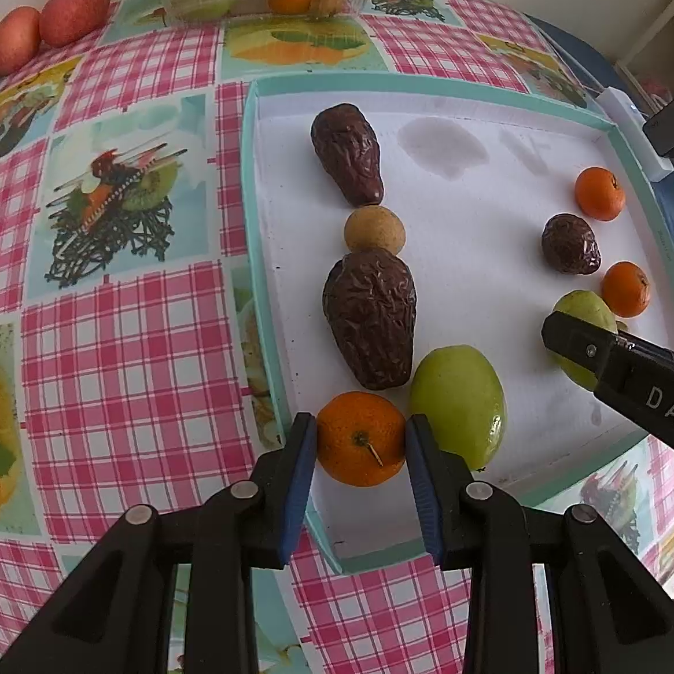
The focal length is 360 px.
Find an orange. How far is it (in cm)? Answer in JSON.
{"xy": [361, 429], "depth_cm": 11.9}
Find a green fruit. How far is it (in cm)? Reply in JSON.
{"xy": [455, 385], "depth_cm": 12.9}
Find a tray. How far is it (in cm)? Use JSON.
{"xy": [483, 280], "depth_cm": 17.7}
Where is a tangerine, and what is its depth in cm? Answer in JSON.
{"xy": [625, 286], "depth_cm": 17.2}
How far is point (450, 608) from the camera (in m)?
0.135
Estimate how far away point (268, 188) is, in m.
0.165
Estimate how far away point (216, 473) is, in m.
0.135
